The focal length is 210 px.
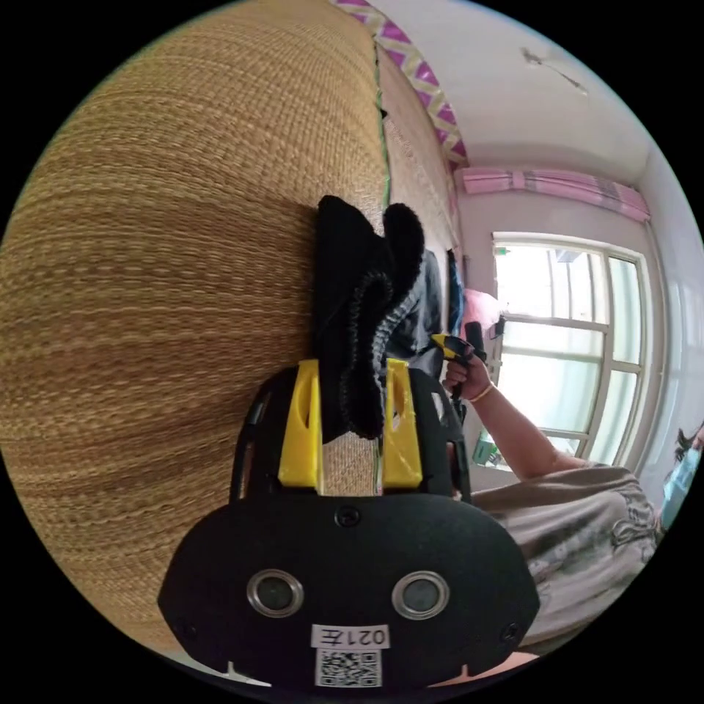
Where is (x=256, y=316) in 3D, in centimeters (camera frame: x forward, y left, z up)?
(18.9, 9.6, 4.1)

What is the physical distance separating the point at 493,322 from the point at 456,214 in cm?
139.2

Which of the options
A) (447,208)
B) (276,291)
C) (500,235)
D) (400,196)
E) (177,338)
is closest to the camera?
(177,338)

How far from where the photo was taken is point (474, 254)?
2.17 meters

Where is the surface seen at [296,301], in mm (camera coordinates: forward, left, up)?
(230, 66, 65)

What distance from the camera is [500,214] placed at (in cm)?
182.8

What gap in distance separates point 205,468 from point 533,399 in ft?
10.65

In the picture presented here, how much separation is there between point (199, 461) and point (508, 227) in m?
3.17

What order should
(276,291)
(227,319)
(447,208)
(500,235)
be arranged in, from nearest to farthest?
1. (227,319)
2. (276,291)
3. (447,208)
4. (500,235)

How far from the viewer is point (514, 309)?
2.14 meters

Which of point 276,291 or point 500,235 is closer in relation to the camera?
point 276,291

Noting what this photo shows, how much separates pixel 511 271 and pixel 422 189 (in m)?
2.23

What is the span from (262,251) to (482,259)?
2825mm

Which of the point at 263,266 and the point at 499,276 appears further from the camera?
the point at 499,276

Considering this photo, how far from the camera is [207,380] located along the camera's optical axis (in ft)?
0.50

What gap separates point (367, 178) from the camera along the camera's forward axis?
32.3 cm

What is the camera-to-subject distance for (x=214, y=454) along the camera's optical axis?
0.16 m

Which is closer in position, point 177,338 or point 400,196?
point 177,338

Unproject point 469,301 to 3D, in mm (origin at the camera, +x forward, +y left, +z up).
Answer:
(1560, -987, 476)

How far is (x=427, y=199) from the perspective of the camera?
0.76 meters

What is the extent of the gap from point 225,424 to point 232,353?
0.07 meters

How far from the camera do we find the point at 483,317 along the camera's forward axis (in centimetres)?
155.2

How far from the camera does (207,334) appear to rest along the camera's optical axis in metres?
0.15
